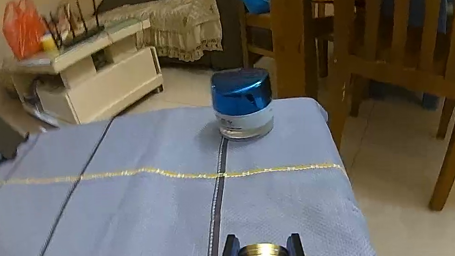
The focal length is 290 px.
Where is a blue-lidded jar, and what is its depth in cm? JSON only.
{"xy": [241, 93], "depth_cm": 26.4}
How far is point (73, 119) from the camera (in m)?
1.125
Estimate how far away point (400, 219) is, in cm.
74.4
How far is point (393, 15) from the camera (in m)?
0.494
